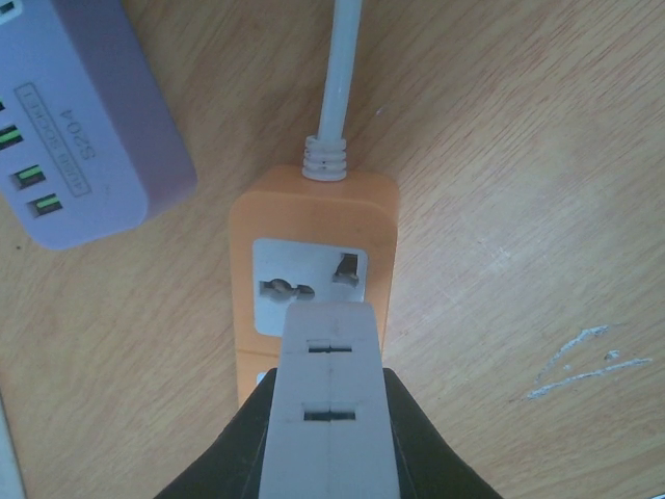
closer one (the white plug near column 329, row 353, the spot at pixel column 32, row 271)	white plug near column 329, row 353
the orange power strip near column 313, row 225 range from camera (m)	0.114
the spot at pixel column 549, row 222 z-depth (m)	0.133
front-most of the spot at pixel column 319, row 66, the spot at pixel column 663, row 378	spot at pixel column 319, row 66
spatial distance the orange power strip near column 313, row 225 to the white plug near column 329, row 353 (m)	0.041
